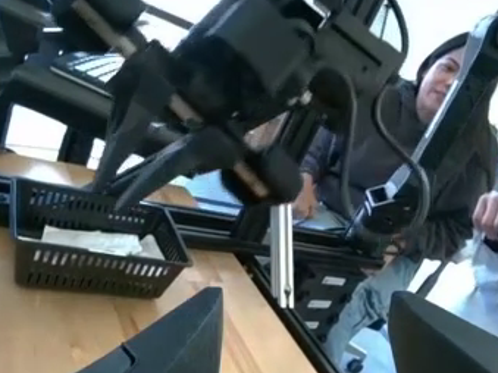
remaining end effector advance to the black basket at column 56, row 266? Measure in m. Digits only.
0.263

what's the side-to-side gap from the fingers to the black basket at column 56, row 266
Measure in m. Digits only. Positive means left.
+0.182

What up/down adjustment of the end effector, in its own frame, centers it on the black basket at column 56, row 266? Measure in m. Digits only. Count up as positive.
-0.111

